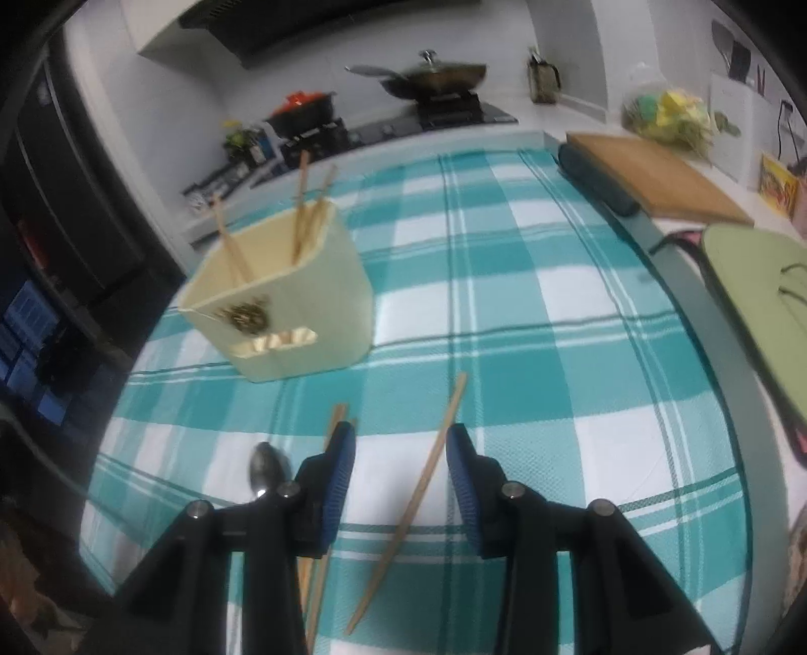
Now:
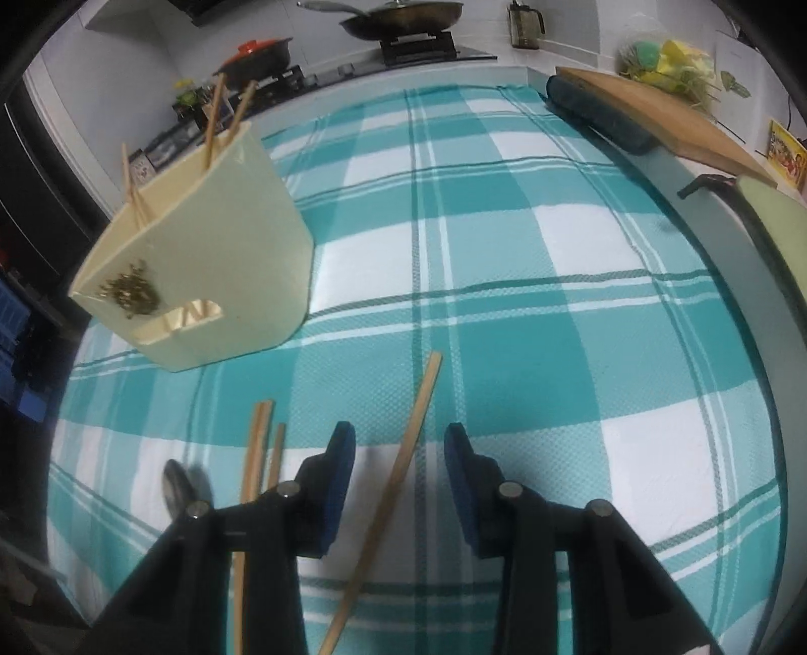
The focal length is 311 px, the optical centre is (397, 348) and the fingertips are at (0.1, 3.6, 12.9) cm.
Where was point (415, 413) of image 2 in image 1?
[447, 415]
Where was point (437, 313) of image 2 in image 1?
[465, 348]
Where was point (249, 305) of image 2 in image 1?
[335, 335]
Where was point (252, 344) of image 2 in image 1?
[330, 364]
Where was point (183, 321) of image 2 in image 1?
[275, 343]
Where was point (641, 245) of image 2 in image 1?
[619, 294]
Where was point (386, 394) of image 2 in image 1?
[428, 401]
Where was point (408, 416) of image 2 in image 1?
[443, 417]
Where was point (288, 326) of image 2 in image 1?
[359, 353]
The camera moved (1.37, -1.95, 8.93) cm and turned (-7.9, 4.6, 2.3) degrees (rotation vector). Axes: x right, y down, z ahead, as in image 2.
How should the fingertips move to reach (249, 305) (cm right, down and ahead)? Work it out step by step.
Same point in image 1: (335, 335)
Lens distortion: too large to triangulate
Depth by eye ≈ 17.2 cm
Right of the camera ≈ -9.0 cm
Down from the camera ≈ -2.6 cm
Offset = (right, down, depth) - fingertips = (-9.0, -2.6, 17.2) - (0.1, 3.6, 12.9) = (-9.1, -6.2, 4.3) cm
Would closing now pinch that exact spot? no
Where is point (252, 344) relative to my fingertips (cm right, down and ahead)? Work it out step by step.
Same point in image 1: (330, 364)
Lens distortion: too large to triangulate
Depth by eye ≈ 20.3 cm
Right of the camera ≈ -10.3 cm
Down from the camera ≈ -0.3 cm
Offset = (right, down, depth) - fingertips = (-10.3, -0.3, 20.3) - (0.1, 3.6, 12.9) = (-10.4, -3.9, 7.4) cm
Would closing now pinch that exact spot? no
